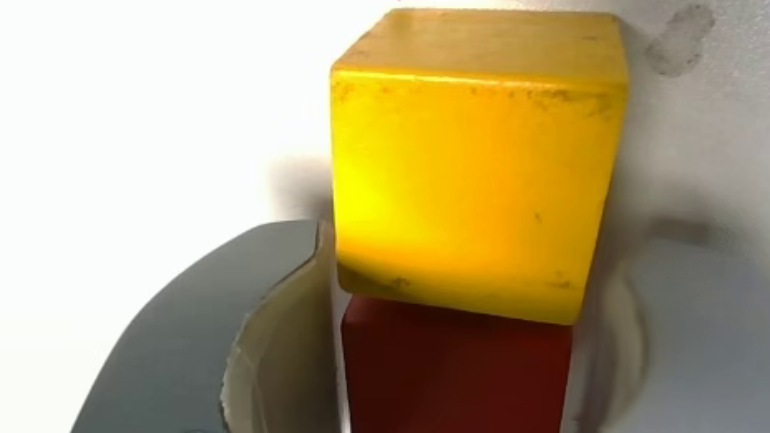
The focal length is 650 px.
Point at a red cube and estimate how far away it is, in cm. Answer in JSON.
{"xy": [458, 390], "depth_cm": 11.5}
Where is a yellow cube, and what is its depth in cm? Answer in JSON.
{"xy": [482, 155], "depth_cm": 9.3}
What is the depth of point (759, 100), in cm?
11.2
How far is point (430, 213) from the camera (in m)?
0.100
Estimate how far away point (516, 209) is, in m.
0.095
